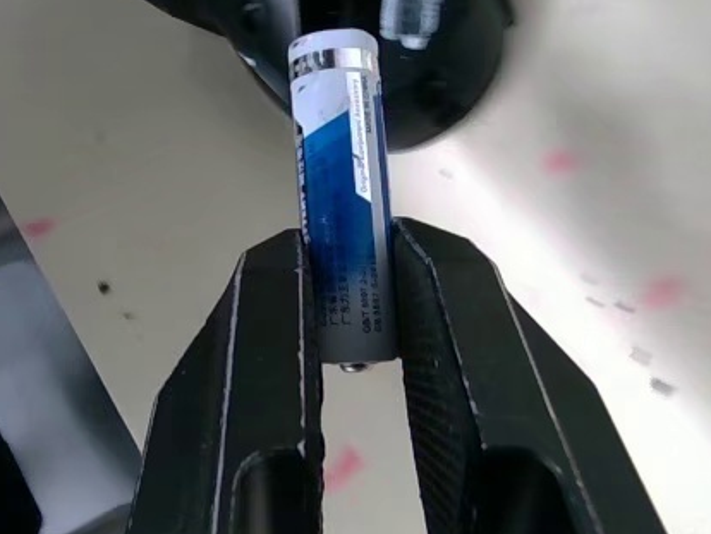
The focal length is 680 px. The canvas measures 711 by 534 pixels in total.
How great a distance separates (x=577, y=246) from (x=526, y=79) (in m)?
0.041

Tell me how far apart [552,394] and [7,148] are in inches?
6.48

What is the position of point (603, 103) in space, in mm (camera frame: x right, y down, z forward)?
(57, -38, 158)

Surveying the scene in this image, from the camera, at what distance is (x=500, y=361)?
2.71 inches

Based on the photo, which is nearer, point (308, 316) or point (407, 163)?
point (308, 316)

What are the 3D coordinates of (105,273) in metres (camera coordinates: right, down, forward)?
(-0.067, 0.002, 0.173)

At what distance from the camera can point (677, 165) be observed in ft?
0.515

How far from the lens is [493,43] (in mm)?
151

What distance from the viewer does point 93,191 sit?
172 millimetres

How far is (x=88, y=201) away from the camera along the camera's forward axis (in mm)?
172

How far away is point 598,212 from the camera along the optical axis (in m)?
0.159

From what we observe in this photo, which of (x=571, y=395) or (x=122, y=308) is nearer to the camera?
(x=571, y=395)

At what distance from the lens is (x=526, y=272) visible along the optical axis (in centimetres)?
16.2

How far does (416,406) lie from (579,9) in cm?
11.7

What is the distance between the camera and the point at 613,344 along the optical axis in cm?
16.0

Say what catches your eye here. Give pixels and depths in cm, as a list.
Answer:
- battery (346, 210): 9.1 cm

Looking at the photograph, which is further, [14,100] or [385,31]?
[14,100]

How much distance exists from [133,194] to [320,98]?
3.76 inches
